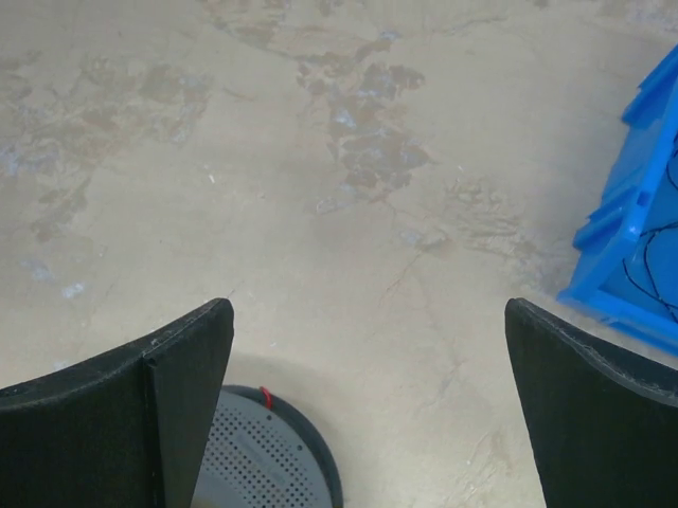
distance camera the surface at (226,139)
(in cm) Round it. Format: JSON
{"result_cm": 46}
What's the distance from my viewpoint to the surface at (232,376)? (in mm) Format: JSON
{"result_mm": 402}
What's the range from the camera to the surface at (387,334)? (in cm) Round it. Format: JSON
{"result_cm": 40}
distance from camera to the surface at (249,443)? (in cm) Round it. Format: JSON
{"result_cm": 32}
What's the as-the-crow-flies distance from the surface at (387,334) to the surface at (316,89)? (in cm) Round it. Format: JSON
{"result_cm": 25}
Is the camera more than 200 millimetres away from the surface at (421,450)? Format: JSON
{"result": true}
